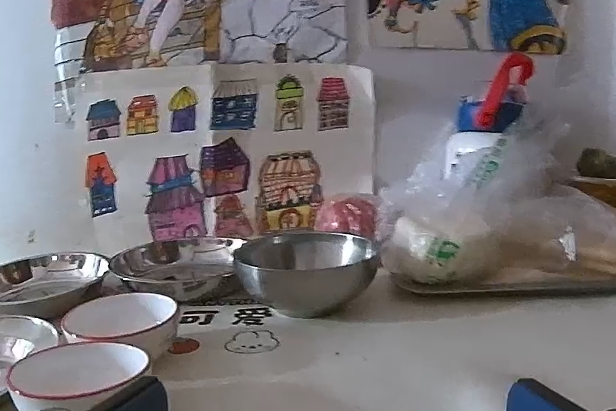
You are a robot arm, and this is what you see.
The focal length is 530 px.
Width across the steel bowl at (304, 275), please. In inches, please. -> That'd be about 4.5 inches.
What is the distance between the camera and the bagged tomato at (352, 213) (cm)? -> It's 56.4 centimeters away.
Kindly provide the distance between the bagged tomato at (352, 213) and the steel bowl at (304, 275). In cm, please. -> ~16.0 centimeters
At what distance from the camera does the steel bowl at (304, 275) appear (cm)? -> 42.1 centimeters or so.
